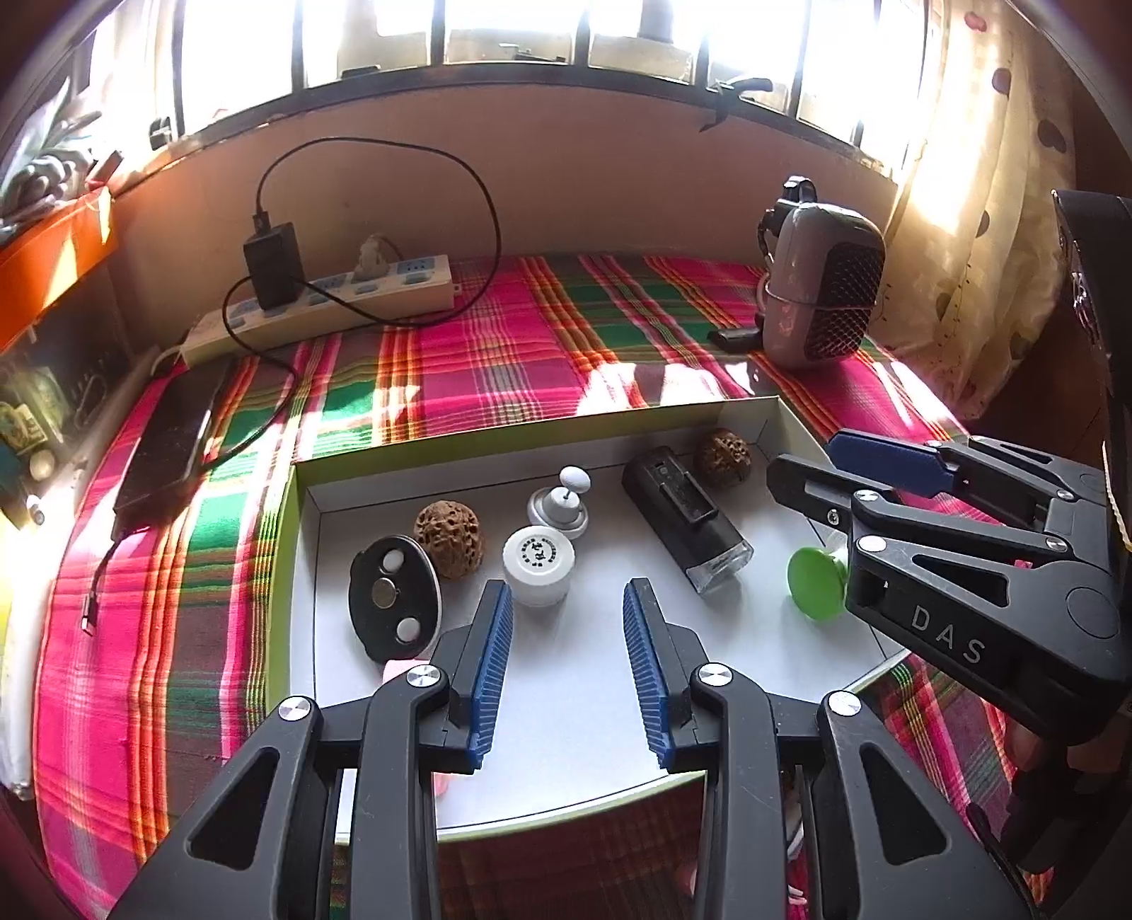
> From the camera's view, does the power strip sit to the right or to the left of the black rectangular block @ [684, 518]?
left
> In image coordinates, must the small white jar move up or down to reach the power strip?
up
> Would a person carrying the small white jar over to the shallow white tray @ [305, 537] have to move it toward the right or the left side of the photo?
left
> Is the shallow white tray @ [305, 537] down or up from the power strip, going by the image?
down
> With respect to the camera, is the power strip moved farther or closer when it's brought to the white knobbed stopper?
closer
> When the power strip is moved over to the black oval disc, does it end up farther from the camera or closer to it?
closer
